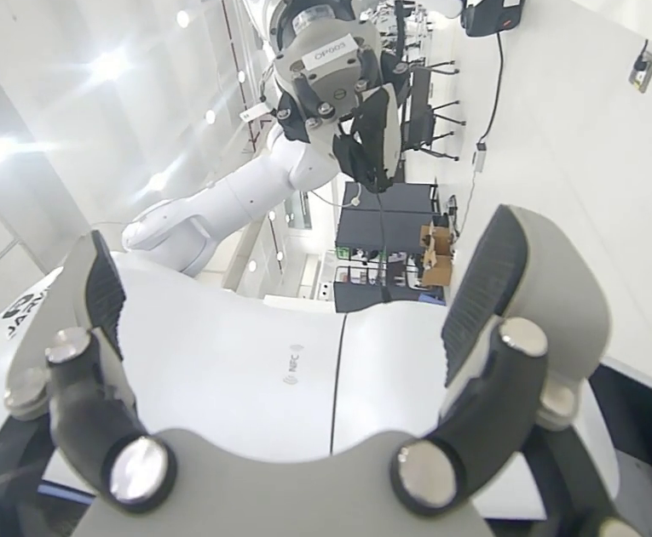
1. Which is the more faraway one, the surface at (308, 254) or the surface at (556, 102)?
1. the surface at (308, 254) 2. the surface at (556, 102)
1.
2. The surface at (551, 209) or the surface at (440, 57): which one is nearer the camera?
1. the surface at (440, 57) 2. the surface at (551, 209)
2.
3. Work out how far the surface at (187, 330) is from the surface at (440, 57).
1. 519 centimetres 2. 314 centimetres 3. 190 centimetres
1.
4. So how far away from us is the surface at (51, 86) in this picture?
1. 249 centimetres 2. 365 centimetres
2.
5. How much distance separates the camera from the surface at (187, 330)?
1. 23 centimetres 2. 115 centimetres 3. 67 centimetres 4. 39 centimetres
4.
6. Range to the surface at (38, 84)?
1. 353 centimetres 2. 108 centimetres 3. 195 centimetres 4. 60 centimetres
1.
